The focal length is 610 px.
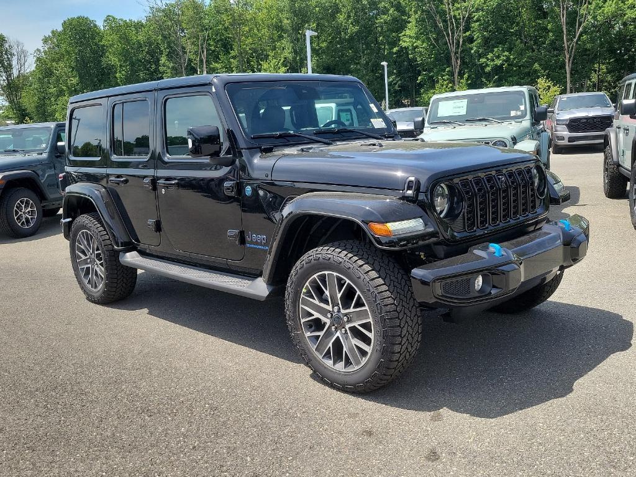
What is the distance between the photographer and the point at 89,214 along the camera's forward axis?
5.82m

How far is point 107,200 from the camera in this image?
5.46m

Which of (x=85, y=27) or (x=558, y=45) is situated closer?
(x=558, y=45)

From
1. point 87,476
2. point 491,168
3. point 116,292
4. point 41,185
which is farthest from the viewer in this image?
point 41,185

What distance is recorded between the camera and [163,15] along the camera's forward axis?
53281 millimetres

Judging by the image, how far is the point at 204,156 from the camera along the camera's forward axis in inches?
175

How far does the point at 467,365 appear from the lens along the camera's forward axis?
394 cm

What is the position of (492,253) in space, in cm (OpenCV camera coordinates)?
(96, 8, 335)

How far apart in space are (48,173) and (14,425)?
320 inches

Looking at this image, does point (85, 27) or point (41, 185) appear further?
point (85, 27)

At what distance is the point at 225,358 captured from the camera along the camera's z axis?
4332mm

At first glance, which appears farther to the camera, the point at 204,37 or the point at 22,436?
the point at 204,37

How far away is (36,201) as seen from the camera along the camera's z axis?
10.6 m

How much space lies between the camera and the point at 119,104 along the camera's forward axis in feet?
17.5

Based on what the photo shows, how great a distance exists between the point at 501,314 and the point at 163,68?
58.2m

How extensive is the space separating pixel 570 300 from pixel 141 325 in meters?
3.62

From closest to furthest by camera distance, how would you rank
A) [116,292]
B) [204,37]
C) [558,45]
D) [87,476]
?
[87,476] → [116,292] → [558,45] → [204,37]

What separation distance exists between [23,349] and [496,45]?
4575cm

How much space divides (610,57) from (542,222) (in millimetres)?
44249

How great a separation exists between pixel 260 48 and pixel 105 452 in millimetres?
55939

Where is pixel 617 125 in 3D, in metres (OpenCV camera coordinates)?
(4.55, -1.72, 9.29)

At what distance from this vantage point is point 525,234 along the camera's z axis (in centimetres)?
401

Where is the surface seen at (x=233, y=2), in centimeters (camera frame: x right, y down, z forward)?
(-733, -2058, 5322)
